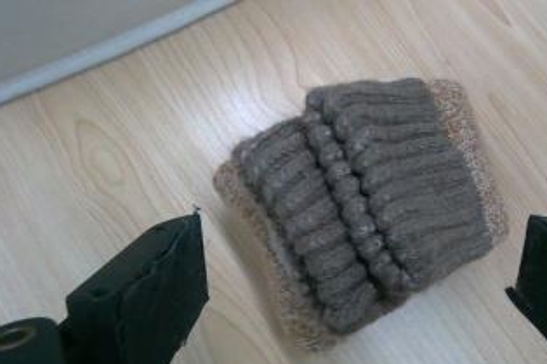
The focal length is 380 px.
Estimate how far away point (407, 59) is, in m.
0.25
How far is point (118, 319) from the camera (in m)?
0.06
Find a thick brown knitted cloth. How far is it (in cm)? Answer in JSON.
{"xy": [358, 184], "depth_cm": 13.6}
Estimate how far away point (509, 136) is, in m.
0.25
